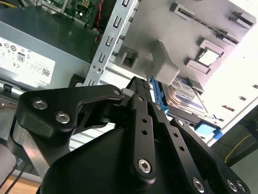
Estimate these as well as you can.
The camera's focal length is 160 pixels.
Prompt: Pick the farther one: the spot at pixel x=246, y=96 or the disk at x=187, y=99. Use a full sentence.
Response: Checking the spot at pixel x=246, y=96 against the disk at x=187, y=99, the farther from the camera turns out to be the spot at pixel x=246, y=96.

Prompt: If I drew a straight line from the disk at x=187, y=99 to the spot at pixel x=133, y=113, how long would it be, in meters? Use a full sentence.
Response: The straight-line distance between the disk at x=187, y=99 and the spot at pixel x=133, y=113 is 0.21 m.

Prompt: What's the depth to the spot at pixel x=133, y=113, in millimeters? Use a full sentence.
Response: The camera sees the spot at pixel x=133, y=113 at a depth of 96 mm.

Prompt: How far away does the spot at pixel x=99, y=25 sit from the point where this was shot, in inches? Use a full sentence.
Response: From where the picture was taken, the spot at pixel x=99, y=25 is about 7 in away.

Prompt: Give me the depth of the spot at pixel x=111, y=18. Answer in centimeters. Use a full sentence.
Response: The spot at pixel x=111, y=18 sits 16 cm from the camera.

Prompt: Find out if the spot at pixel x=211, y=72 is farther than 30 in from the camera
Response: no

